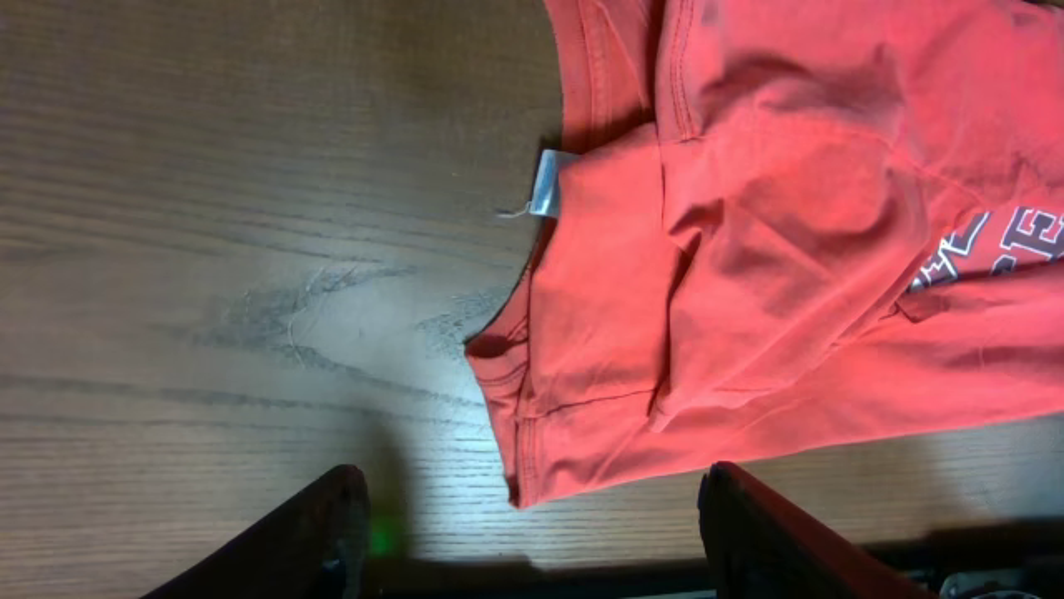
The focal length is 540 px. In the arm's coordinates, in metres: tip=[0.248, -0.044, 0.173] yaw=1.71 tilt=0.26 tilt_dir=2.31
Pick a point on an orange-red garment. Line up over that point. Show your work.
Orange-red garment: at (810, 133)
Spot straight below the gripper: (453, 256)
Gap right in the image ≈ 0.170 m
Gap up in the image ≈ 0.060 m
Image right, in the arm's axes = (cos(yaw), sin(yaw)) = (cos(1.71), sin(1.71)) = (-0.139, 0.990)
Image up, in the arm's axes = (-sin(yaw), cos(yaw)) = (-0.990, -0.139)
Move = gap right * image right + gap up * image up = 0.170 * (-0.139, 0.990) + 0.060 * (-0.990, -0.139) = (-0.083, 0.160) m
Target = tip + move = (0.248, -0.044) + (-0.083, 0.160) = (0.165, 0.116) m
Length of the move = sqrt((-0.083)^2 + 0.160^2) = 0.180 m
Lined up before moving (within 0.02 m)? 0.180 >= 0.02, so no
